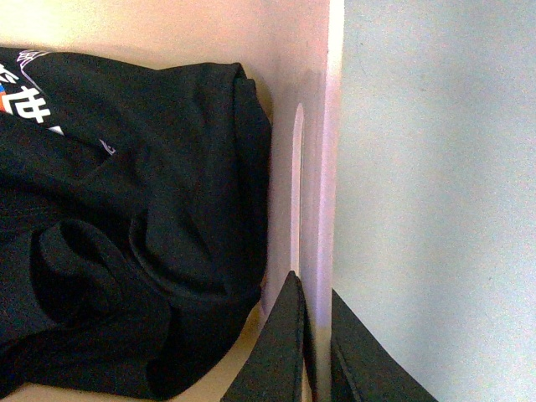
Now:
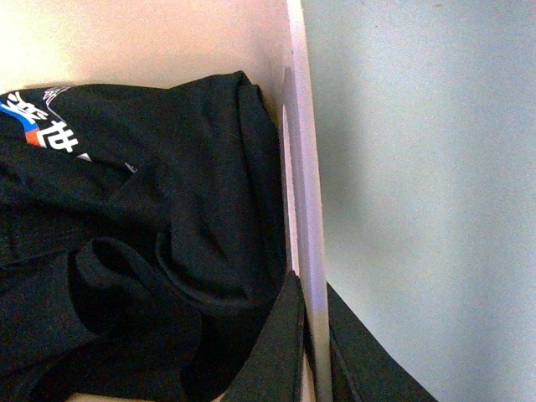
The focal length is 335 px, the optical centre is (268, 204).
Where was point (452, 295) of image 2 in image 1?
[387, 329]
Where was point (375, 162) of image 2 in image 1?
[340, 205]
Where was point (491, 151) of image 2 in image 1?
[431, 213]
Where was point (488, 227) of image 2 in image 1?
[422, 275]
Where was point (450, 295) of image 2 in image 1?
[385, 329]
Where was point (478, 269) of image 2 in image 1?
[410, 309]
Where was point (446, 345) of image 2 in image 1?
hidden
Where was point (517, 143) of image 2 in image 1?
[451, 210]
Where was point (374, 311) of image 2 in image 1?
hidden
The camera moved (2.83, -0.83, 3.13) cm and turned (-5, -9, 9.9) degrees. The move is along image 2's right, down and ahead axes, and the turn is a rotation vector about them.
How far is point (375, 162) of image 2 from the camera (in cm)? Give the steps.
In image 1: (340, 205)
Lens distortion: small
Without the rotation = (340, 205) rotated by (5, 9, -9.9) degrees = (394, 157)
Parallax in x = 394 - 375 = 19 px
Pixels from centre = 394 - 268 = 126 px
Depth = (focal length * move right - pixels from centre * move ahead) / parallax = (335 * 2.83 - 126 * 3.13) / 19 = (948.05 - 394.38) / 19 = 553.67 / 19 = 29.1 cm
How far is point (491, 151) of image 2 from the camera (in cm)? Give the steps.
In image 1: (431, 213)
Lens distortion: small
Without the rotation = (431, 213) rotated by (5, 9, -9.9) degrees = (499, 147)
Parallax in x = 499 - 491 = 8 px, too small to triangulate
Depth by eye ~ 28.6 cm
